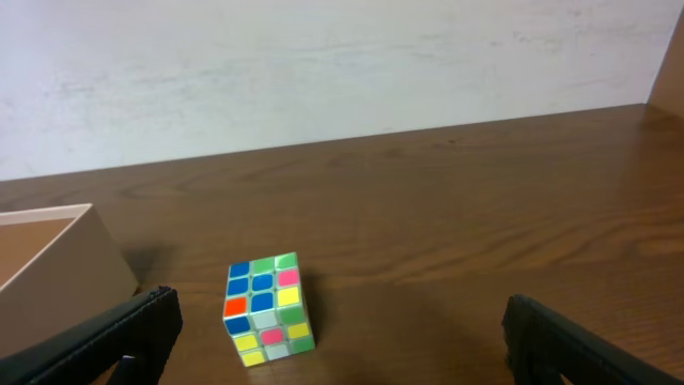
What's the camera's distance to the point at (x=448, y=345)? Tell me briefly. The distance from the camera to the point at (x=448, y=345) is 26.1 cm.
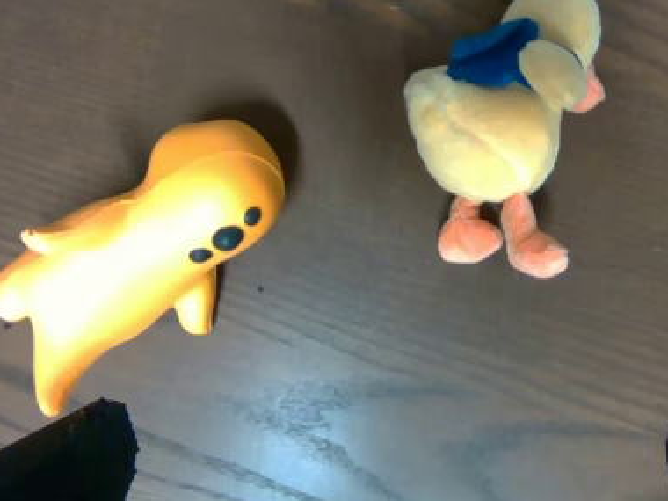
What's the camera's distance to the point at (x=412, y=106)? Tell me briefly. The distance from the camera to the point at (x=412, y=106) is 24.6 cm.
